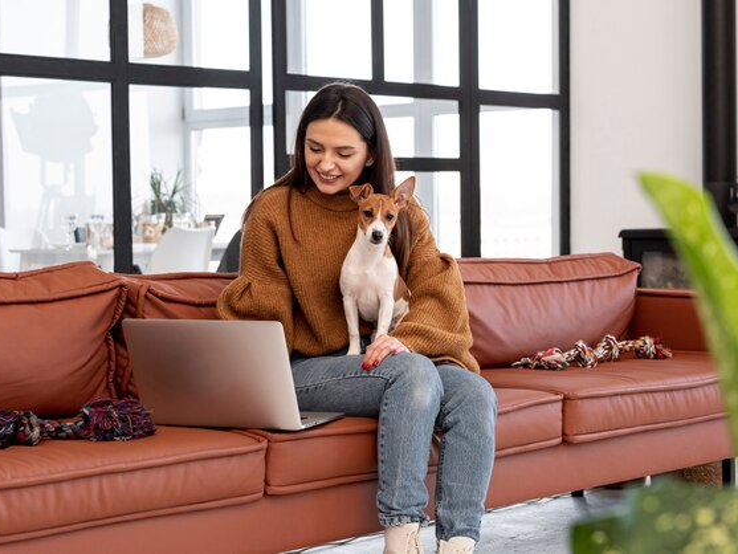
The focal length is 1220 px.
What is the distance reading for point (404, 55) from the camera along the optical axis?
6.87 metres

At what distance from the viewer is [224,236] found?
6.06 m

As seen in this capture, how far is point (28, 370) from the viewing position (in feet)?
8.74

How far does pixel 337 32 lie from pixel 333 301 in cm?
389

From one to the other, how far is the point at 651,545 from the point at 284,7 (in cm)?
620

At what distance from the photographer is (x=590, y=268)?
4.01 m

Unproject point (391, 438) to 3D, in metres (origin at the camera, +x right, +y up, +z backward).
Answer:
(0.05, -0.33, -2.47)

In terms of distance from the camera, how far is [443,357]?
2.85m

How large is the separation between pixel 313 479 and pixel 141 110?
3.63 m

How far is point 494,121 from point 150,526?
5363 millimetres

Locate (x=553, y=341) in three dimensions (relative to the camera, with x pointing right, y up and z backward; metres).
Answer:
(0.57, -0.20, -3.76)

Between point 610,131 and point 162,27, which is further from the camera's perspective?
point 610,131

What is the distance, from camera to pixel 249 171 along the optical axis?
243 inches

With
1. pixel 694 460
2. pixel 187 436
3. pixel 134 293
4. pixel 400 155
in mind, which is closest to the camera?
pixel 187 436

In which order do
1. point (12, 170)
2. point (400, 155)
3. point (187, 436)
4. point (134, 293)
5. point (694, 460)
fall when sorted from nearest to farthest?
point (187, 436) < point (134, 293) < point (694, 460) < point (12, 170) < point (400, 155)

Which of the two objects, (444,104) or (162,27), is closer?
(162,27)

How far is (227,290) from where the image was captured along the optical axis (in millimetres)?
2880

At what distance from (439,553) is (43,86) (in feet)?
12.0

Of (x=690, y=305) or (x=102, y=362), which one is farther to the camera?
(x=690, y=305)

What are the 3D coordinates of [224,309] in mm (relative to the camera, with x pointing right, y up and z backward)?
(-340, -76, -2872)

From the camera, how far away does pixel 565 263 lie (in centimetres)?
400

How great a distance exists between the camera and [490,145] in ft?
24.0

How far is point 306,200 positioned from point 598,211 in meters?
4.86
